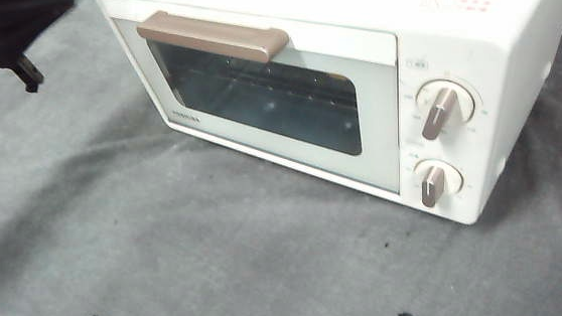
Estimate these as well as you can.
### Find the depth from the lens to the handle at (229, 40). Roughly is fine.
33 cm

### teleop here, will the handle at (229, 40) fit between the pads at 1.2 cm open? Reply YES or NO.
NO

